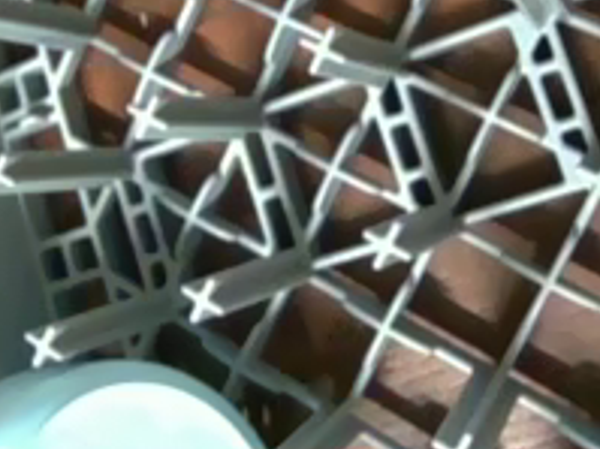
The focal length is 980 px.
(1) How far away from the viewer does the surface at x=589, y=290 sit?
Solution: 0.313 m
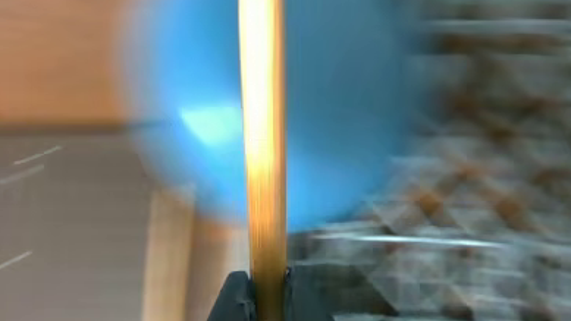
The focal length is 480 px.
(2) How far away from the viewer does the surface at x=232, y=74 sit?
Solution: 0.236 m
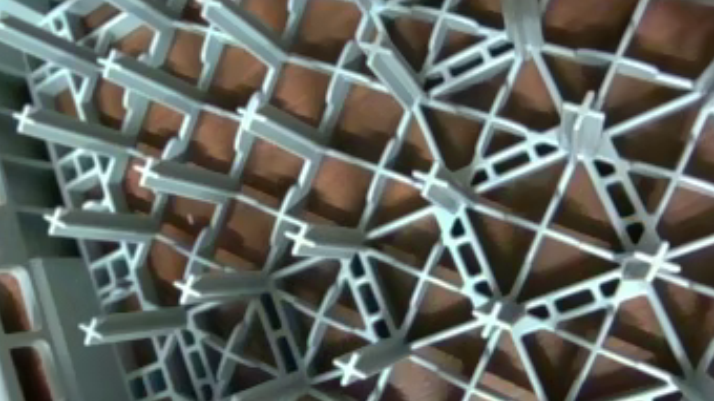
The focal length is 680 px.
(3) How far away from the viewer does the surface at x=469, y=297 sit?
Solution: 0.315 m
